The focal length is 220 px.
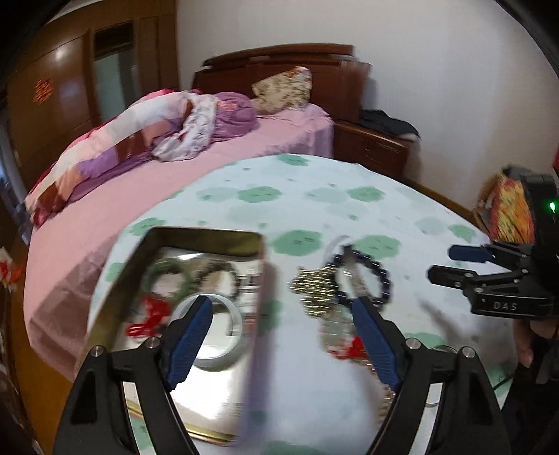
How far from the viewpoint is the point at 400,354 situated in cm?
6.3

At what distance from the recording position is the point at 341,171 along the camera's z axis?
0.40 meters

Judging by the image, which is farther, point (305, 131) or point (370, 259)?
point (305, 131)

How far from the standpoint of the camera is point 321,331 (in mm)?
192

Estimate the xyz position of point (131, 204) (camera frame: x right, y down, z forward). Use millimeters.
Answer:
(-531, -129, 616)

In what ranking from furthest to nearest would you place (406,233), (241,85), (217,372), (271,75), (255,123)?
(241,85)
(271,75)
(255,123)
(406,233)
(217,372)

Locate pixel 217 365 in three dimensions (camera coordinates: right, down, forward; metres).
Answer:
(-0.056, 0.110, 0.161)

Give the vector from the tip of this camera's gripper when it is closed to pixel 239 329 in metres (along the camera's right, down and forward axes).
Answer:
(-0.037, 0.044, 0.047)

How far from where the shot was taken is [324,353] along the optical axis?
0.18 meters

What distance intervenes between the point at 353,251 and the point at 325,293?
7.7 centimetres

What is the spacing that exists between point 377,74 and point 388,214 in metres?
1.55

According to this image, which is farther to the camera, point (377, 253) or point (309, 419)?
point (377, 253)

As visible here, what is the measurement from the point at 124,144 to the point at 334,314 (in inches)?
42.61

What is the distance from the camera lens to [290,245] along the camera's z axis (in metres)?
0.27

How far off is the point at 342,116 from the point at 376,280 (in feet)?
4.75

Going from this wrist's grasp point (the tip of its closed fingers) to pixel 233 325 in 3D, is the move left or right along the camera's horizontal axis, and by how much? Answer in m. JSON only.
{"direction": "left", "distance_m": 0.043}

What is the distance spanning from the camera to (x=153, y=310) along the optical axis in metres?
0.18

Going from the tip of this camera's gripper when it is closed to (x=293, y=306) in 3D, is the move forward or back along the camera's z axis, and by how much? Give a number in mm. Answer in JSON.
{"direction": "forward", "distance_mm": 83}

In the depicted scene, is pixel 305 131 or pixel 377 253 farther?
pixel 305 131

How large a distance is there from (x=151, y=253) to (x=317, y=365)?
0.747 ft

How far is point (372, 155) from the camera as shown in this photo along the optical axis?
122.8cm

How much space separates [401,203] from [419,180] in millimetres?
1481

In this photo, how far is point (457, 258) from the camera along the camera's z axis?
0.19 metres

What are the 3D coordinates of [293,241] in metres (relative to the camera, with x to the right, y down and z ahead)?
(0.015, 0.001, 0.278)

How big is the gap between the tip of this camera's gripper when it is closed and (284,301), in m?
0.09

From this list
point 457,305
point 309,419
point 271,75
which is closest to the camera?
point 309,419

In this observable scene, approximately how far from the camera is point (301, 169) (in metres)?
0.40
